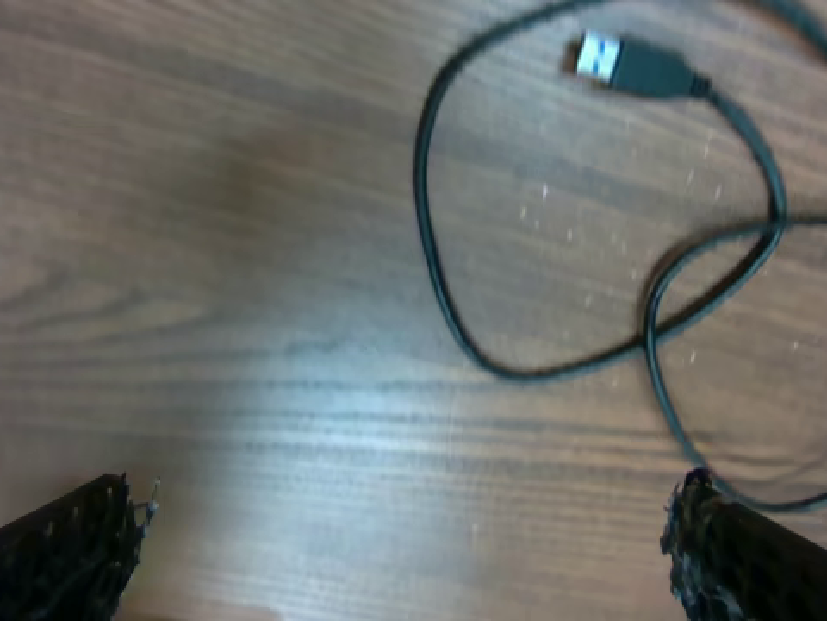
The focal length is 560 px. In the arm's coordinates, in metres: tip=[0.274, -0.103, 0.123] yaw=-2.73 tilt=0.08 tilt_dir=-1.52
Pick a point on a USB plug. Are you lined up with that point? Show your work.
USB plug: at (636, 68)
Spot straight below the gripper: (398, 272)
Error right in the picture ≈ 0.077 m
Error up in the picture ≈ 0.074 m
Picture right, in the arm's axes = (cos(yaw), sin(yaw)) = (cos(-2.73), sin(-2.73)) = (-0.916, -0.400)
Picture up, in the arm's axes = (-sin(yaw), cos(yaw)) = (0.400, -0.916)
Move = error right * picture right + error up * picture up = 0.077 * (-0.916, -0.400) + 0.074 * (0.400, -0.916) = (-0.041, -0.099) m
Goal = tip + move = (0.274, -0.103) + (-0.041, -0.099) = (0.233, -0.202) m
Length of the move = sqrt((-0.041)^2 + (-0.099)^2) = 0.107 m
Lined up (within 0.02 m)? 0.107 >= 0.02, so no
